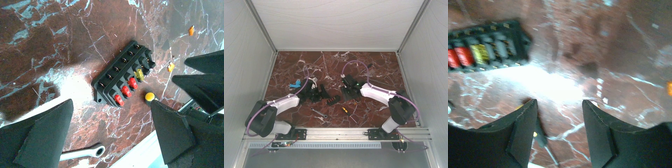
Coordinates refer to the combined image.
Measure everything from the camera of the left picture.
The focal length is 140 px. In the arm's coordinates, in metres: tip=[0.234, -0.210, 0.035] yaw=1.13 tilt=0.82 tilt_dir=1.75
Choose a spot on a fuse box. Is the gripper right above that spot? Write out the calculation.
Fuse box: at (124, 75)
Where the gripper would land: (86, 88)
Offset right in the image ≈ 0.041 m
Offset up in the image ≈ 0.015 m
Image right, in the arm's axes = (cos(yaw), sin(yaw)) = (cos(1.13), sin(1.13)) = (0.427, 0.904)
Image up, in the arm's axes = (-sin(yaw), cos(yaw)) = (-0.904, 0.427)
Move = offset right * image right + offset up * image up = 0.041 * (0.427, 0.904) + 0.015 * (-0.904, 0.427) = (0.004, 0.043) m
New position = tip + move = (0.234, -0.210) + (0.004, 0.043) = (0.238, -0.167) m
Length of the move = sqrt(0.004^2 + 0.043^2) = 0.043 m
Lined up (within 0.02 m)? 0.043 >= 0.02, so no
